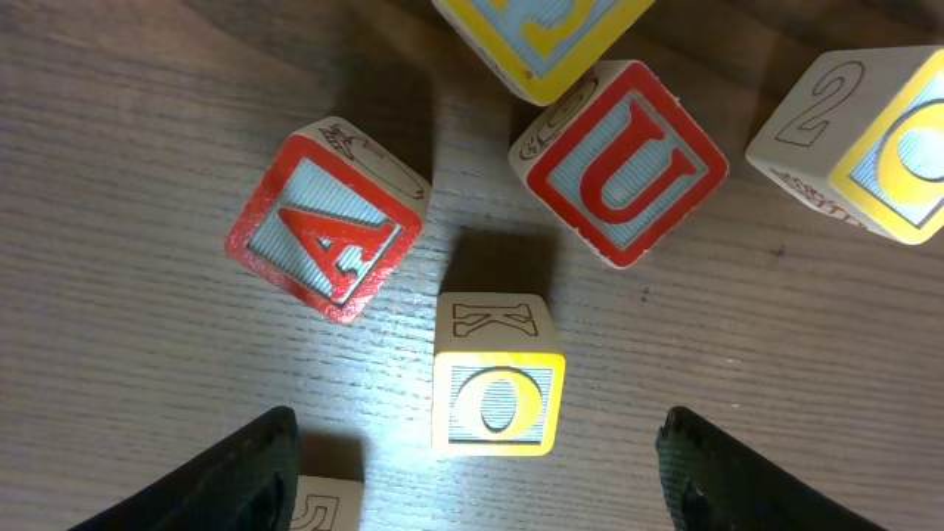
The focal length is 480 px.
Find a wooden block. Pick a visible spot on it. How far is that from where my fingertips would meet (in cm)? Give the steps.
Where the fingertips would meet: at (470, 435), depth ≈ 9.5 cm
Wooden block: at (847, 146), depth ≈ 9.2 cm
Forward = object depth - fingertip depth = 9.2 - 9.5 = -0.3 cm
Right of the fingertips ≈ 7.3 cm
Down from the fingertips ≈ -5.7 cm
Total distance = √(forward² + right² + down²) = √((-0.3)² + 7.3² + (-5.7)²) = 9.3 cm
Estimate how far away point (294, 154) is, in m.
0.087
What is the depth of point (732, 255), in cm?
13.2
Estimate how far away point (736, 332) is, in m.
0.142
